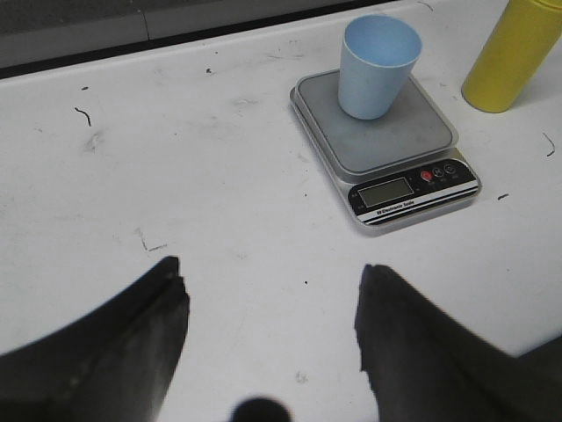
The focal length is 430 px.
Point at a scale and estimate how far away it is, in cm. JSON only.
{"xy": [399, 171], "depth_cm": 45.1}
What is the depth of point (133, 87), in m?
0.521
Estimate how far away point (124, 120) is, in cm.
49.2
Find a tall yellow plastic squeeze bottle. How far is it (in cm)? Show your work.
Position in the image: (528, 30)
Edges: (489, 37), (538, 65)
Apparent size = sqrt((538 - 489)^2 + (65 - 37)^2) = 56 px
Actual size ≈ 6.2 cm
Distance from the camera = focal length * actual size / apparent size = 430 * 6.2 / 56 = 47.6 cm
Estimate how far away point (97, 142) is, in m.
0.471
